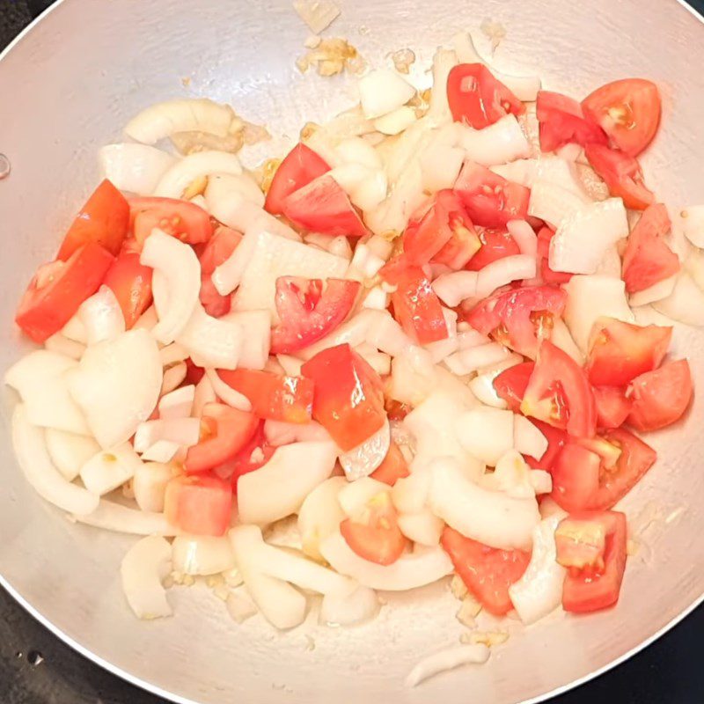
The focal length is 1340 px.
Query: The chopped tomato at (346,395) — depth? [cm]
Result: 47.6 cm
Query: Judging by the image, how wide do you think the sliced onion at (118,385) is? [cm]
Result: 3.1 cm
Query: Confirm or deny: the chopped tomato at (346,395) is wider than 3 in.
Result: no
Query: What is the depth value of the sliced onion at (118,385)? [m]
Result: 0.474 m
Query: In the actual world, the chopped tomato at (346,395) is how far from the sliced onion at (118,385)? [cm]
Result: 8.1 cm
